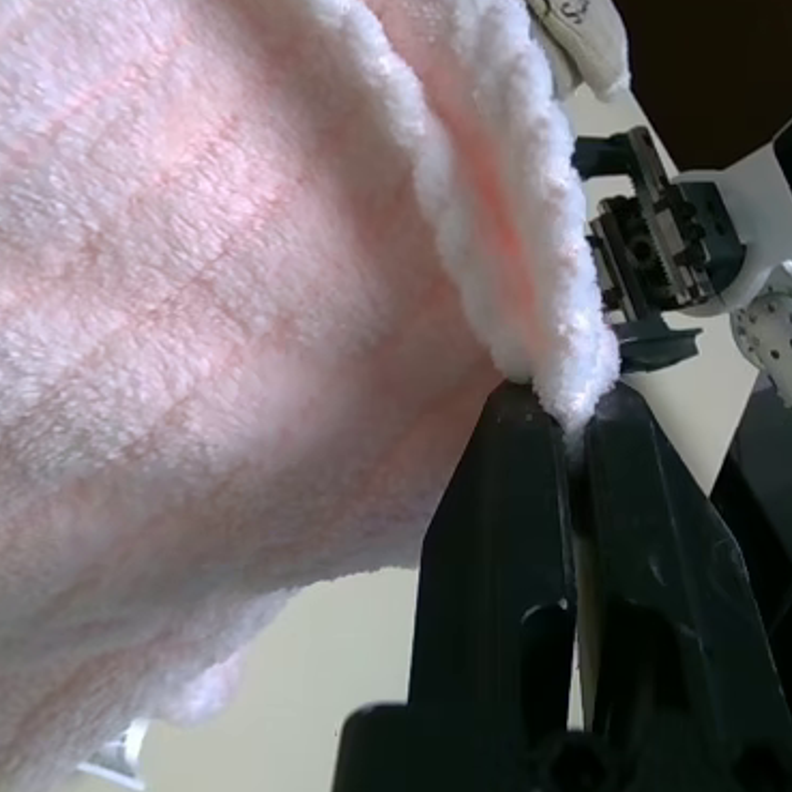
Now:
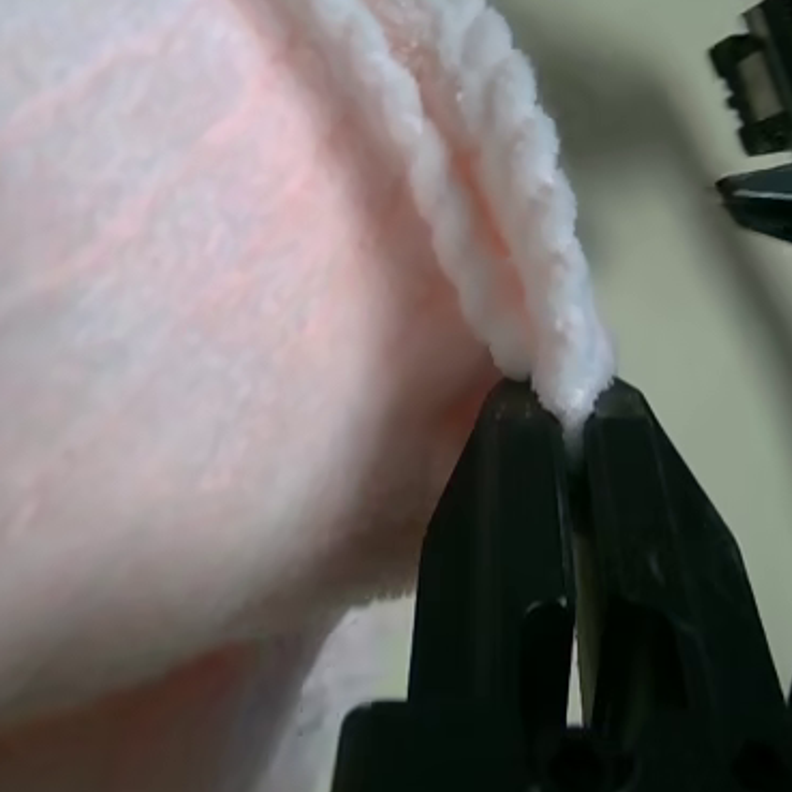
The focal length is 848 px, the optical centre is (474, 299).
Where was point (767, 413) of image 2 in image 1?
hidden
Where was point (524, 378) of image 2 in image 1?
on the gripper
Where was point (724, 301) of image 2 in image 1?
hidden
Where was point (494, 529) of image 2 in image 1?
on the gripper
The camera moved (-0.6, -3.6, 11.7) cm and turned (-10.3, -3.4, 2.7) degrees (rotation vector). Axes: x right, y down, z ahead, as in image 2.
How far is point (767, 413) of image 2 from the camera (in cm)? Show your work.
Match in image 1: hidden, so can't triangulate
Depth: about 35.4 cm
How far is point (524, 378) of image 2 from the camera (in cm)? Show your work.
Match in image 1: it moves with the camera, so can't triangulate
Depth: about 11.5 cm
